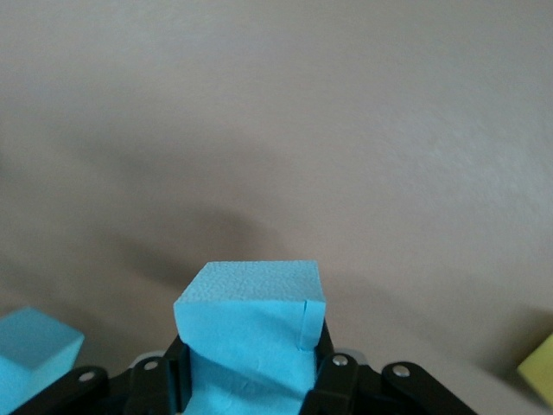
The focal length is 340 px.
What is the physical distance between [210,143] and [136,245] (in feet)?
0.348

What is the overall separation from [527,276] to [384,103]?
0.166 meters

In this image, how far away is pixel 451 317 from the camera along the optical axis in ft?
0.844

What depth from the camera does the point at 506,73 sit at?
224mm

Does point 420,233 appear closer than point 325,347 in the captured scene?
No

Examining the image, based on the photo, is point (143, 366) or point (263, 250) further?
point (263, 250)

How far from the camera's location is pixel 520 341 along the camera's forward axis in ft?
0.833

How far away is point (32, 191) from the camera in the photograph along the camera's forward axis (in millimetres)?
281

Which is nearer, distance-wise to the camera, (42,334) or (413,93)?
(413,93)

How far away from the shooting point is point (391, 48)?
0.229m

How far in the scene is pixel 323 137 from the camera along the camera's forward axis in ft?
0.804

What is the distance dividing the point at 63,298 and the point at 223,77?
0.238 m

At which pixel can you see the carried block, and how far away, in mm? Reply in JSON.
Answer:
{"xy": [252, 324], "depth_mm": 121}

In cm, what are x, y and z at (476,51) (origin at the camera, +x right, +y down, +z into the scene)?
(13.4, -10.6, 22.3)

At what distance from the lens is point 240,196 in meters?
0.260

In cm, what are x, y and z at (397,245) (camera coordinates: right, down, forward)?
(9.0, 2.7, 25.3)

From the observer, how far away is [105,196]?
273mm

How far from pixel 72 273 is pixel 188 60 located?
0.676 feet
